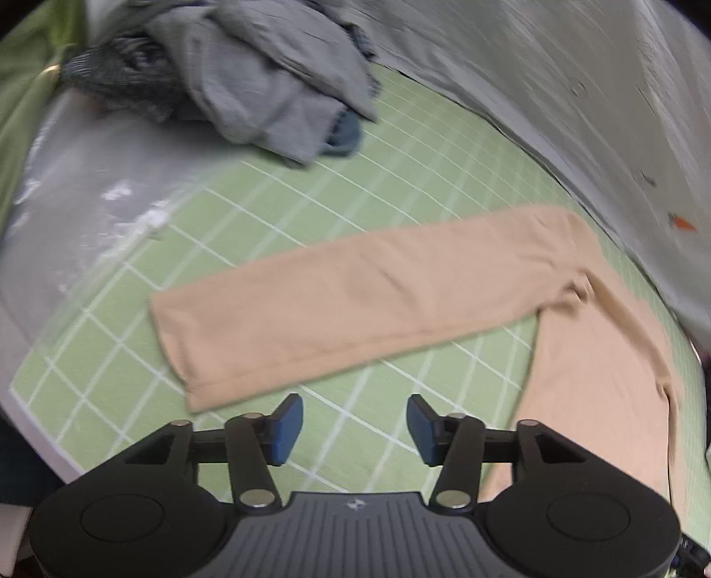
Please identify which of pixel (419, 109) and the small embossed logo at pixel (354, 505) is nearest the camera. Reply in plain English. I'd say the small embossed logo at pixel (354, 505).
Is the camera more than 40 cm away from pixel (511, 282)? nope
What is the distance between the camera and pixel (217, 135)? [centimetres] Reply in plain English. Its depth is about 26.2 cm.
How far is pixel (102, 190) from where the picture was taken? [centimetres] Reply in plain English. Somewhere near 20.3 cm.
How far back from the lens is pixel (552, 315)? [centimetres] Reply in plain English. Approximately 31.7 cm.
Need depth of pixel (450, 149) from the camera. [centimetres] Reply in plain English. Estimated at 37.7 cm.
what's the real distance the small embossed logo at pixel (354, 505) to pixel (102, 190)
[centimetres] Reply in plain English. My estimate is 29.7 cm.
